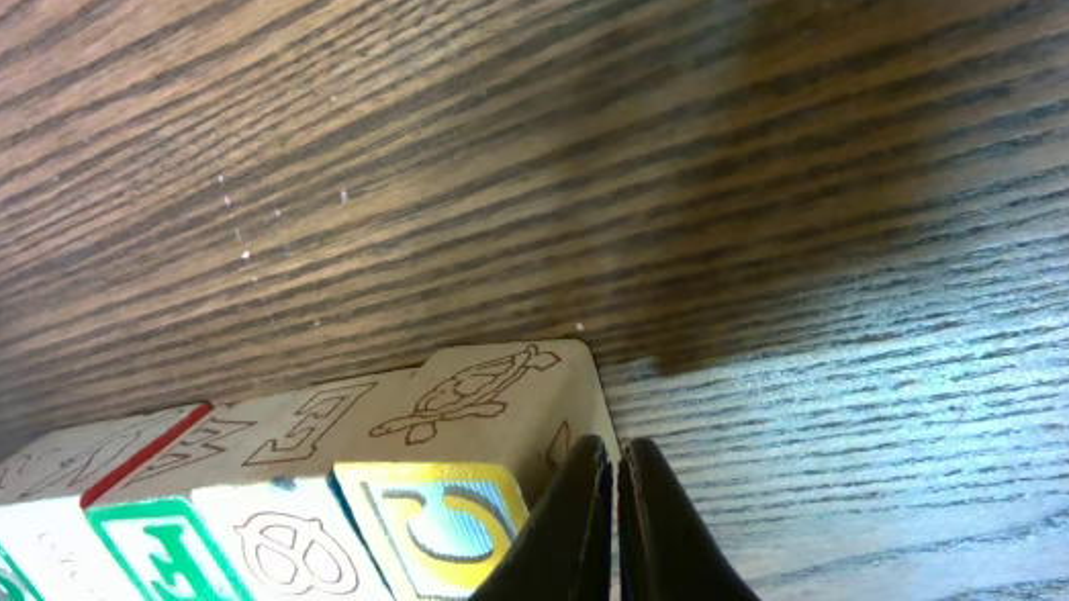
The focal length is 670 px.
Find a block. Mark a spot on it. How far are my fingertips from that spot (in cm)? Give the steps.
Where the fingertips would meet: at (610, 473), depth: about 9.5 cm
Block: at (456, 454), depth: about 8.6 cm
Forward = object depth - fingertip depth = 8.6 - 9.5 = -0.9 cm
Right of the fingertips: about -2.0 cm
Down from the fingertips: about -0.5 cm
Straight-line distance = sqrt(forward^2 + right^2 + down^2) = sqrt((-0.9)^2 + (-2.0)^2 + (-0.5)^2) = 2.2 cm
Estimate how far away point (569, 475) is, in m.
0.08
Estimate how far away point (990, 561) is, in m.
0.10
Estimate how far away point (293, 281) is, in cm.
12.3
